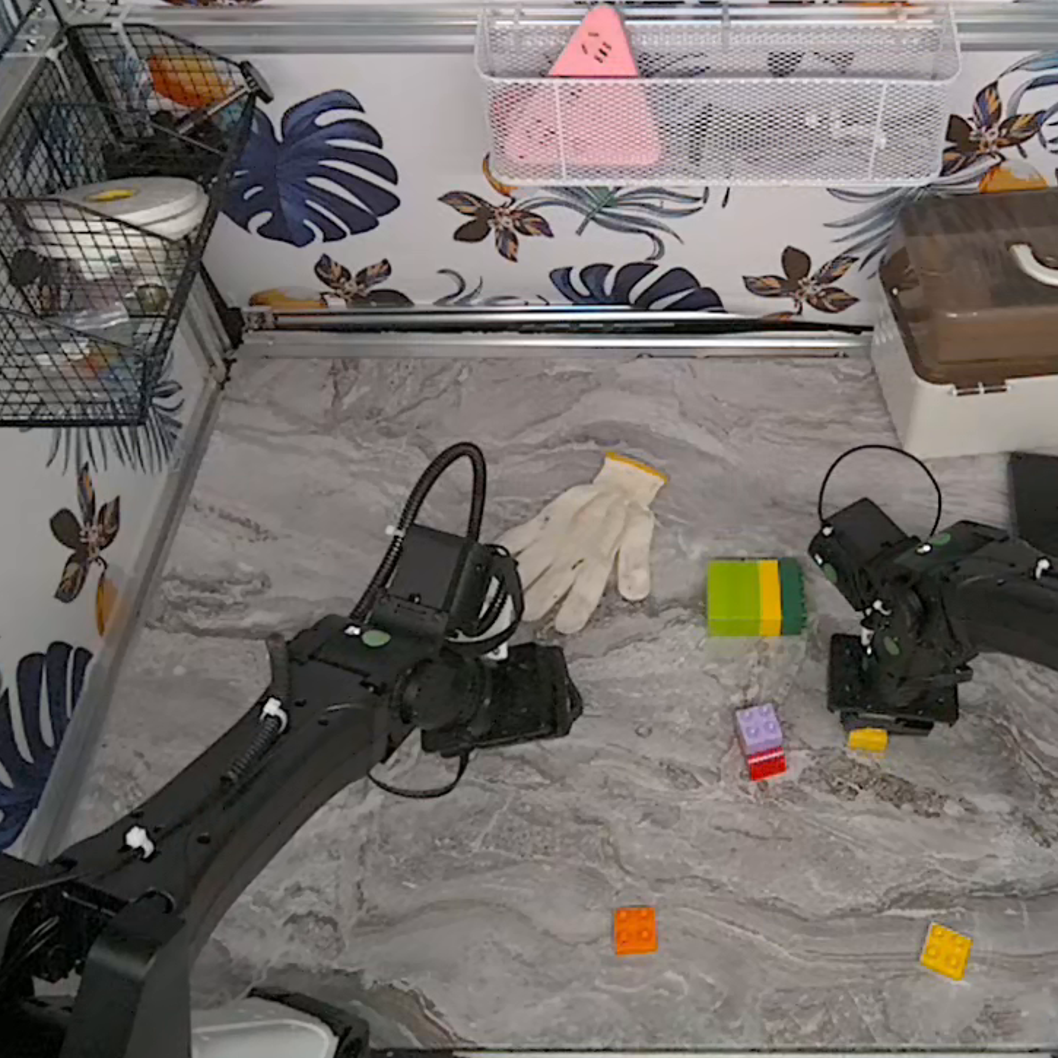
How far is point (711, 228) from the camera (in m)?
1.18
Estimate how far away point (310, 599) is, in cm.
103.3
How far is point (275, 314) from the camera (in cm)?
133.0
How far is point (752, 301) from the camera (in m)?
1.28
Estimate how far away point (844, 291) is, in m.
1.26
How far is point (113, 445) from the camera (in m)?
1.08
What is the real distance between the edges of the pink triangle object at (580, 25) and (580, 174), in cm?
11.9
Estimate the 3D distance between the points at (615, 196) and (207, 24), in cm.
41.3
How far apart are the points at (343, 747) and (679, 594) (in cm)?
49.4
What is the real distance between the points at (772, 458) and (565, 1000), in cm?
55.9
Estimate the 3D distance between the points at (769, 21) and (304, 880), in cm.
80.9
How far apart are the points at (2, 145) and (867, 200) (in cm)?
78.7
